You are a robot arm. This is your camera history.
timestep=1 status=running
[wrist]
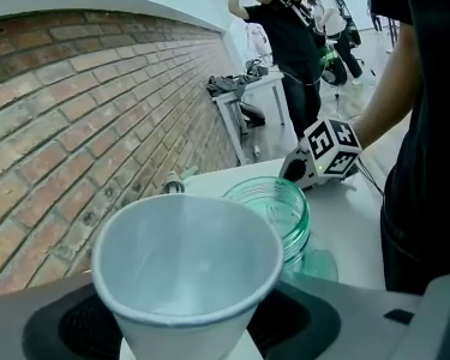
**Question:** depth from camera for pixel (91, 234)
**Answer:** 355 mm

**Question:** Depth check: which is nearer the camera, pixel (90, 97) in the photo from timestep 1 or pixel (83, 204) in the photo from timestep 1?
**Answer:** Pixel (83, 204) in the photo from timestep 1

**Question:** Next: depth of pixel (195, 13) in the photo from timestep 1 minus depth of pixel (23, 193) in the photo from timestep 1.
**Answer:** 970 mm

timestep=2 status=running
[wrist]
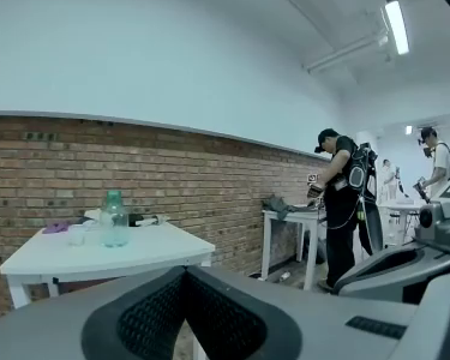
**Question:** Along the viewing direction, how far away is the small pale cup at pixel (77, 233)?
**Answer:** 568 mm

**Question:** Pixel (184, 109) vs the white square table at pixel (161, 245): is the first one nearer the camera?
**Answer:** No

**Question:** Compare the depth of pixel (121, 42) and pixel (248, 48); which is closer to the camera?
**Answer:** Pixel (121, 42)

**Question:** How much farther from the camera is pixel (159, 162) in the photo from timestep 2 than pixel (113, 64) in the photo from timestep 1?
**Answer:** 739 mm

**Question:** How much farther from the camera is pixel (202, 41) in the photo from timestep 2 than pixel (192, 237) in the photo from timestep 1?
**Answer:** 1232 mm

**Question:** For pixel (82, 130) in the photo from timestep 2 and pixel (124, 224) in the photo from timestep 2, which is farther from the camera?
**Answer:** Pixel (82, 130) in the photo from timestep 2

